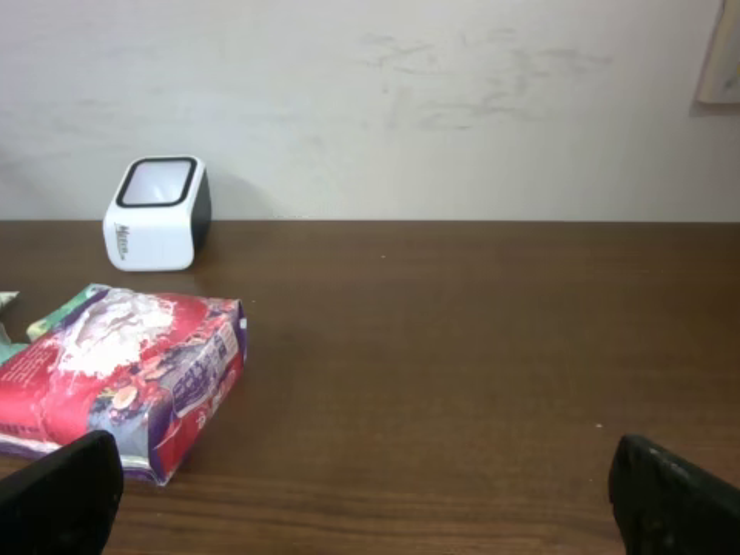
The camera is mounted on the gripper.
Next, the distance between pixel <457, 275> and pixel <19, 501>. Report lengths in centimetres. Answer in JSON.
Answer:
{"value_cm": 46.0}
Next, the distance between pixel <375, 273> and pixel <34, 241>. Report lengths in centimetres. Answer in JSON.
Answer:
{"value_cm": 42.0}
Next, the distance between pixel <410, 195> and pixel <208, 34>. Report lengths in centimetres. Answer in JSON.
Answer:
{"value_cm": 28.9}
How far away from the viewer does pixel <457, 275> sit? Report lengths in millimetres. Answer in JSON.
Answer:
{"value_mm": 506}
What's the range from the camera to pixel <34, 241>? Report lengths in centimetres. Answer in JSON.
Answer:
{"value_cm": 59.3}
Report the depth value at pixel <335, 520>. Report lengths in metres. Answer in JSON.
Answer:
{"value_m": 0.271}
